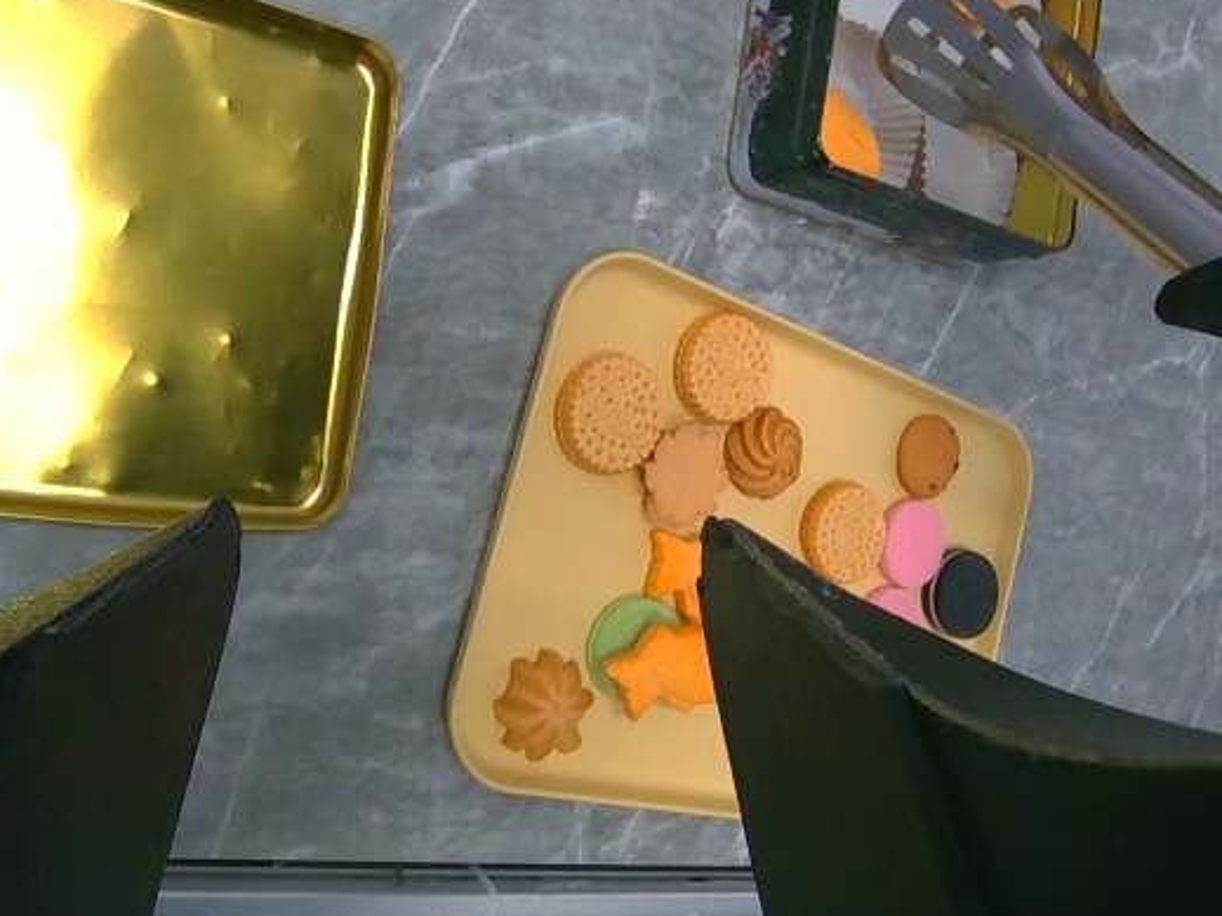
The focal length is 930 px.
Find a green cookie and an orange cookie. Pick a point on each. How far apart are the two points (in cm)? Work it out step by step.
Green cookie: pixel (629, 615), depth ≈ 38.5 cm
Orange cookie: pixel (844, 533), depth ≈ 43.6 cm
Difference in the image plane ≈ 11.2 cm
Depth difference = 43.6 - 38.5 = 5.1 cm
Straight-line distance = sqrt(difference in the image plane^2 + depth difference^2) = sqrt(11.2^2 + 5.1^2) = 12.3 cm
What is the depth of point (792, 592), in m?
0.107
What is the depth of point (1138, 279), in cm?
55.8
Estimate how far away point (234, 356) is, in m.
0.318
